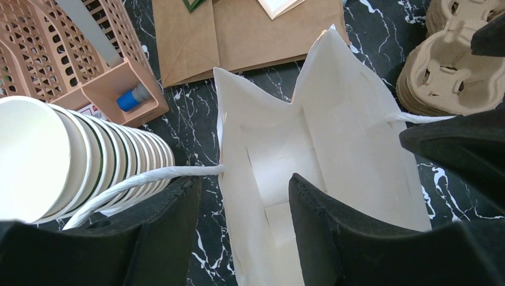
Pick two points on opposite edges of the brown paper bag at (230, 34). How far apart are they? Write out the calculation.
Physical size ≈ 30.4 cm
Edges: (157, 43), (343, 21)
Apparent size = √((343 - 157)² + (43 - 21)²) = 187 px
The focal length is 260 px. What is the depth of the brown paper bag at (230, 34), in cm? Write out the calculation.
Distance = focal length × physical size / apparent size = 260 × 30.4 / 187 = 42.3 cm
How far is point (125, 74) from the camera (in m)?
0.392
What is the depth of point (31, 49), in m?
0.447
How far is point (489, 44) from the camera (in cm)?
13.6
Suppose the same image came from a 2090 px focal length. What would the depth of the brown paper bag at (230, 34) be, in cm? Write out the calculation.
Distance = focal length × physical size / apparent size = 2090 × 30.4 / 187 = 339.8 cm
